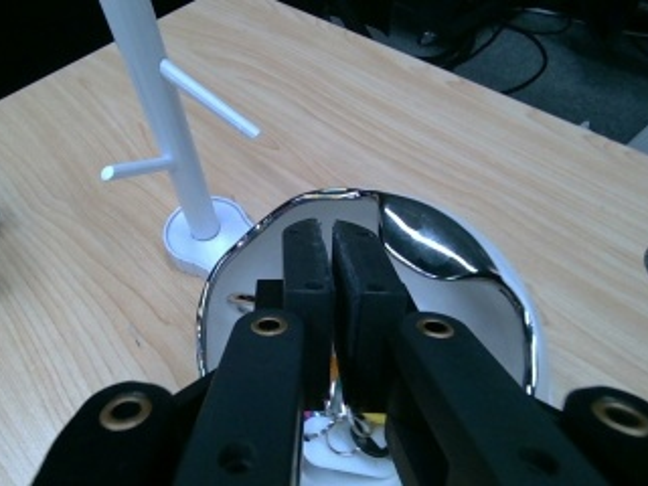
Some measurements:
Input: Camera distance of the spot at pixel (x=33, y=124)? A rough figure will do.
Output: 39 centimeters
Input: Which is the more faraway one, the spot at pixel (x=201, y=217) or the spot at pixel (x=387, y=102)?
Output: the spot at pixel (x=387, y=102)
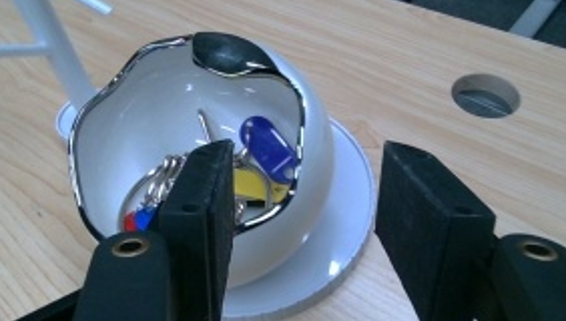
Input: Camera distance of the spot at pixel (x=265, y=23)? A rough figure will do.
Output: 42 centimeters
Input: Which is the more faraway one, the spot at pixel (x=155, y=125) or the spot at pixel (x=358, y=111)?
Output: the spot at pixel (x=358, y=111)
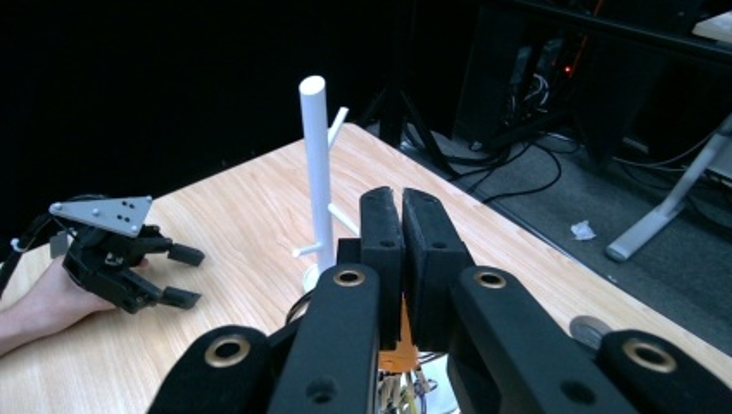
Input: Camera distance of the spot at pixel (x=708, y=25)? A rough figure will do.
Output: 107 centimeters
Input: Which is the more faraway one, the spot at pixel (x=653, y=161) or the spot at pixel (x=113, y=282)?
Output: the spot at pixel (x=653, y=161)
